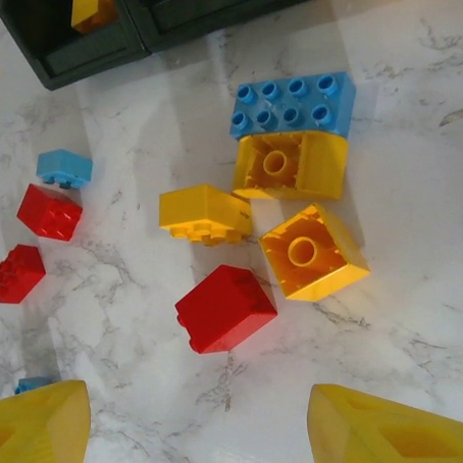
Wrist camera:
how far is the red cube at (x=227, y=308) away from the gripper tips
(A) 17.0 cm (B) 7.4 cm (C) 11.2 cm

C

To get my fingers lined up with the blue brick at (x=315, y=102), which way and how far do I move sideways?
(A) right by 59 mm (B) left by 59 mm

A

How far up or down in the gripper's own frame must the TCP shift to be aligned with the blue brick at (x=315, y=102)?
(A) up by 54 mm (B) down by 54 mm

A

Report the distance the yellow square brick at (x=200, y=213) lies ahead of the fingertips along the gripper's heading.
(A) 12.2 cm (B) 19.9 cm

A

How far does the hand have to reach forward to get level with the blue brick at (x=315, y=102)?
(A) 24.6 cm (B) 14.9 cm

B

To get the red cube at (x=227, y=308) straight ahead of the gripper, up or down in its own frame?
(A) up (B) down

B

